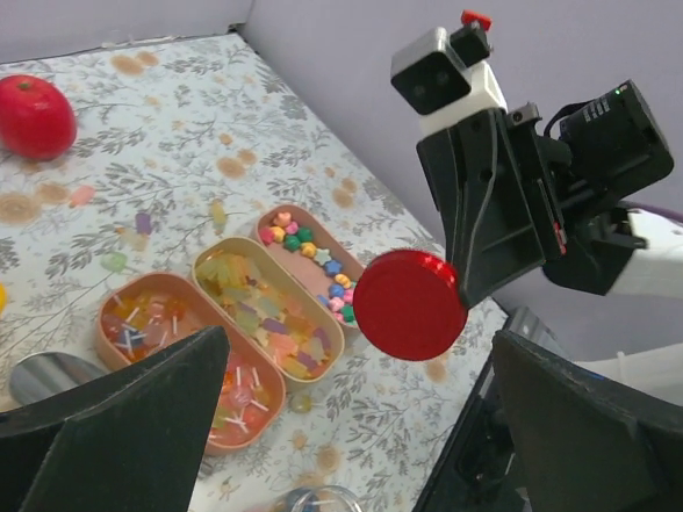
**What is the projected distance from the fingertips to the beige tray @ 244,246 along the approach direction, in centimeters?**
29.2 cm

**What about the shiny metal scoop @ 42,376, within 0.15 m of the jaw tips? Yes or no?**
no

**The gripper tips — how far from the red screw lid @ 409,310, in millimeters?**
95 mm

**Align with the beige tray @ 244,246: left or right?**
left

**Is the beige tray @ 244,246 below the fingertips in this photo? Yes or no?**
no

